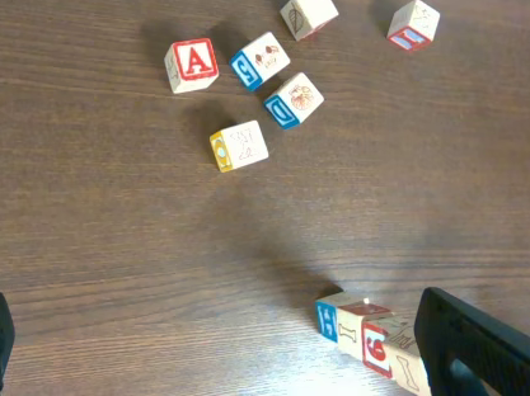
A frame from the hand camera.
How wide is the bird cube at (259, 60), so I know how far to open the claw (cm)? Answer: 4.1
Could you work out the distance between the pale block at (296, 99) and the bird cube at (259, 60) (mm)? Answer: 43
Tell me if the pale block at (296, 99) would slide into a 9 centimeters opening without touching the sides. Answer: Yep
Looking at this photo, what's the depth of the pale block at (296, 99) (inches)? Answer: 12.9
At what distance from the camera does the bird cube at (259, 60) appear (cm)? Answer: 32.3
